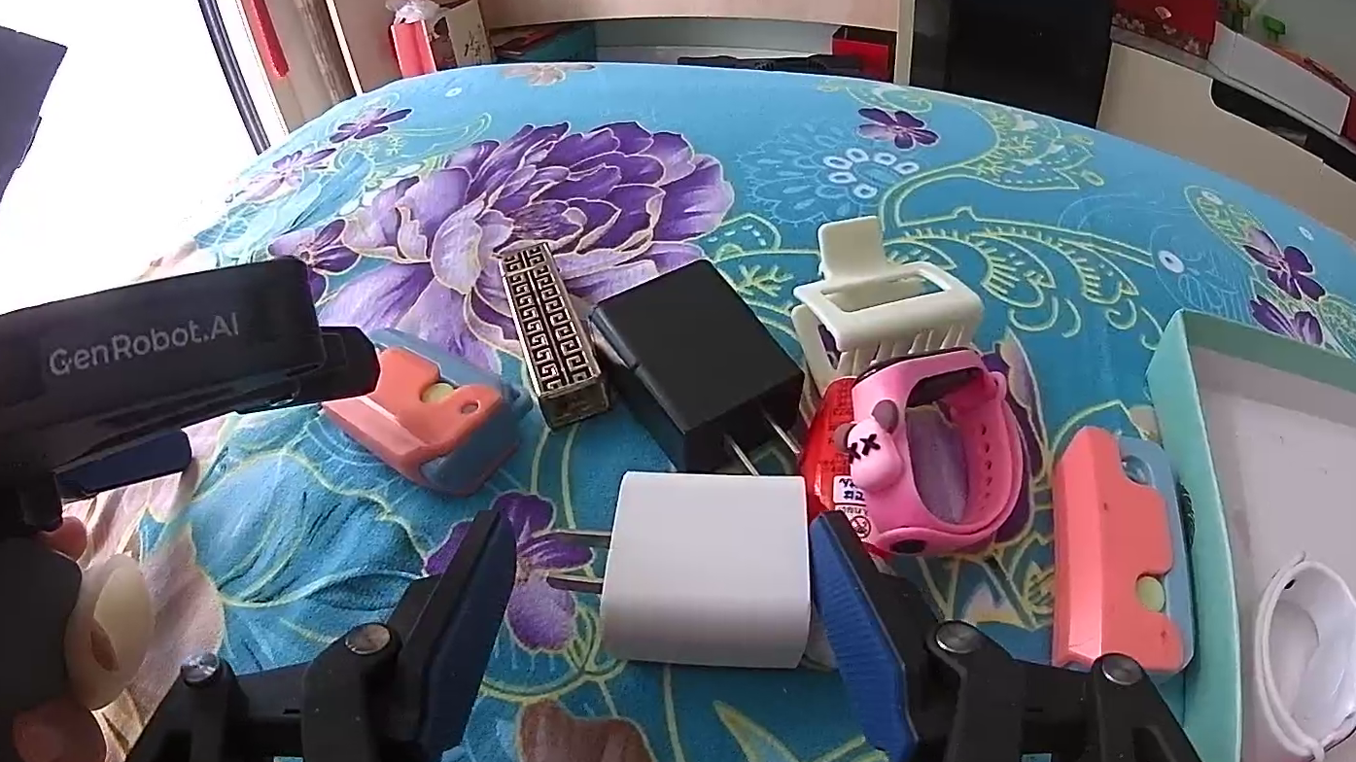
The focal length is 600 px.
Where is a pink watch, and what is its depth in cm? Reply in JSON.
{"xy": [952, 379], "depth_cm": 14.5}
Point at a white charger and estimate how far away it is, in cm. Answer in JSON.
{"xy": [709, 554], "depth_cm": 11.7}
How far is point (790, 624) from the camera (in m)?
0.106
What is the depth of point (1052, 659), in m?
0.105
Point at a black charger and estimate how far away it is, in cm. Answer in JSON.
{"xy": [698, 370], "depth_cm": 15.4}
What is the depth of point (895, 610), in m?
0.080
